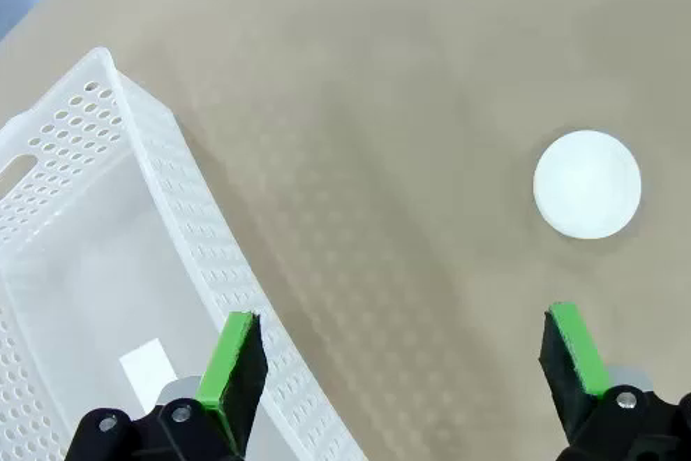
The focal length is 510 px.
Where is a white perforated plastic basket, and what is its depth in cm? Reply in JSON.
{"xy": [130, 214], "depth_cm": 26.8}
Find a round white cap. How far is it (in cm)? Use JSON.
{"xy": [588, 186], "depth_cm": 23.8}
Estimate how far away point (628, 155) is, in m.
0.237
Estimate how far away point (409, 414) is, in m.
0.241
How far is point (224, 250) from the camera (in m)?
0.243
